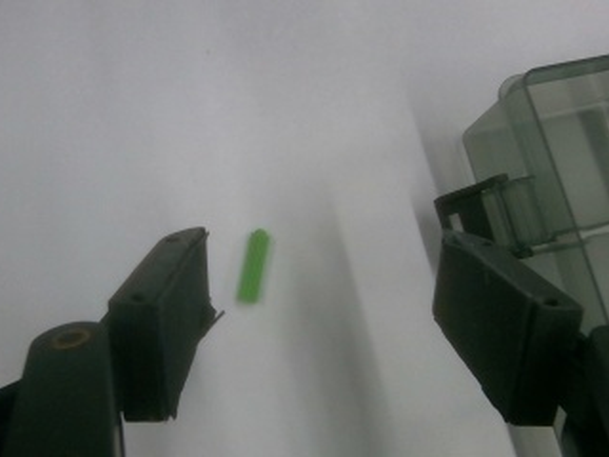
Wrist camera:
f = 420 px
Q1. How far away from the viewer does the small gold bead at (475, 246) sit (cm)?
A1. Not in frame

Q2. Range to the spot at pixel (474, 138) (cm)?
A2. 14.9

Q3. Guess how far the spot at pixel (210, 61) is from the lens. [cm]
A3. 15.5

